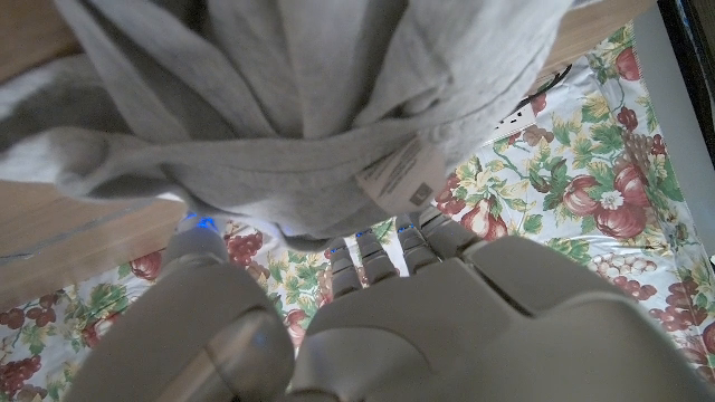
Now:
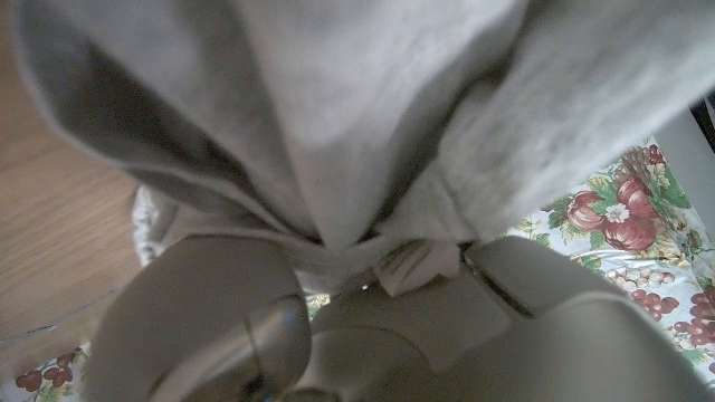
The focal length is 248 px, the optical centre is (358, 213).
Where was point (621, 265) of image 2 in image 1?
[608, 251]
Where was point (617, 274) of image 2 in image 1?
[602, 259]
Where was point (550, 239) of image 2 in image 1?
[542, 220]
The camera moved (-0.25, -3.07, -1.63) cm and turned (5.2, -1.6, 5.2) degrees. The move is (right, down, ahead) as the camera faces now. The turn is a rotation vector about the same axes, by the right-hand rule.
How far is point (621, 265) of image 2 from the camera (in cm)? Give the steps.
Match in image 1: (608, 251)
Lens distortion: small
With the camera's turn undone = (608, 251) rotated by (-5.2, 1.6, -5.2) degrees = (630, 252)
Parallax in y = 252 - 265 = -13 px
Pixels from centre = 252 - 213 = 39 px
Depth = (focal length * move down - pixels from centre * move ahead) / parallax = (248 * (-3.07) - 39 * (-1.63)) / (-13) = (-761.36 - (-63.57)) / (-13) = -697.79 / (-13) = 53.7 cm
